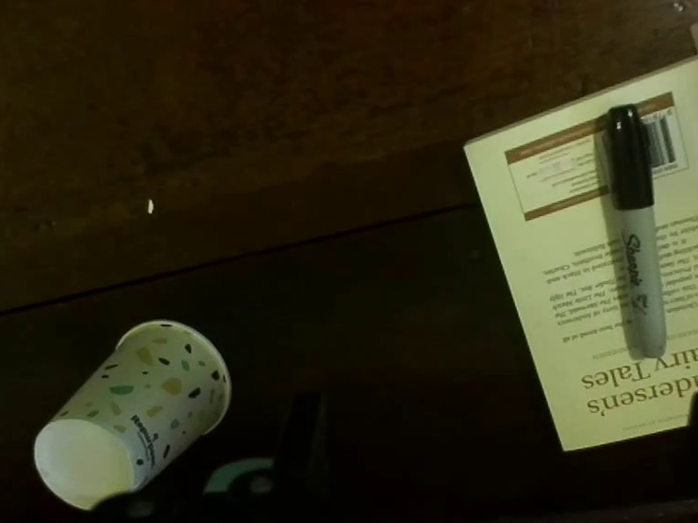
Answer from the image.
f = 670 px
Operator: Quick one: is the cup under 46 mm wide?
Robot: No.
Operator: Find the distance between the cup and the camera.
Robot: 401 mm.
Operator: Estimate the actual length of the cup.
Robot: 133 mm.
